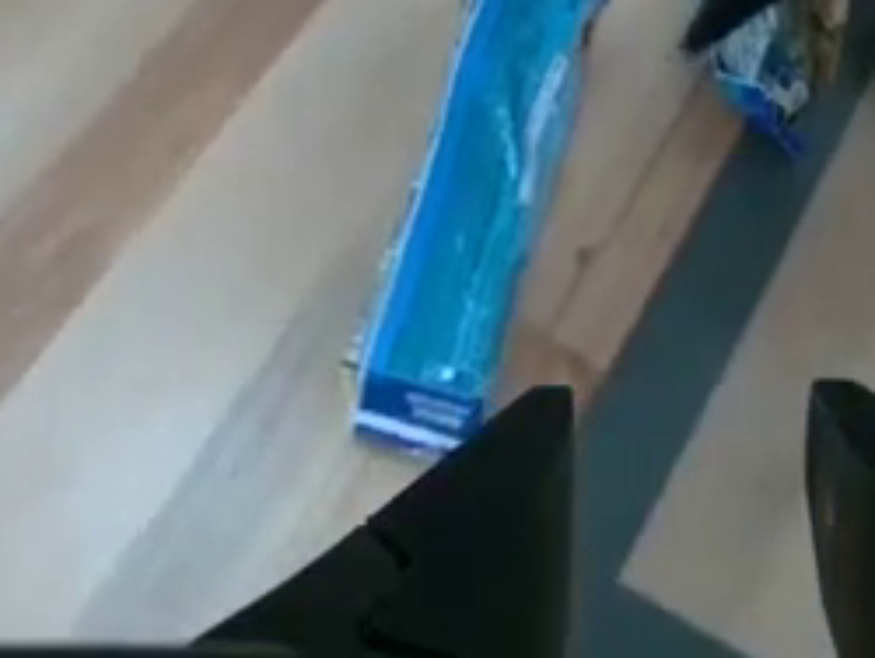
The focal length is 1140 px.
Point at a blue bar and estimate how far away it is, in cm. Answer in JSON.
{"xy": [467, 201], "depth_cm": 27.5}
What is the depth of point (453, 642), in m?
0.061
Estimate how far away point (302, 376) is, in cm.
27.6
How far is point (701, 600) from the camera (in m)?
0.276
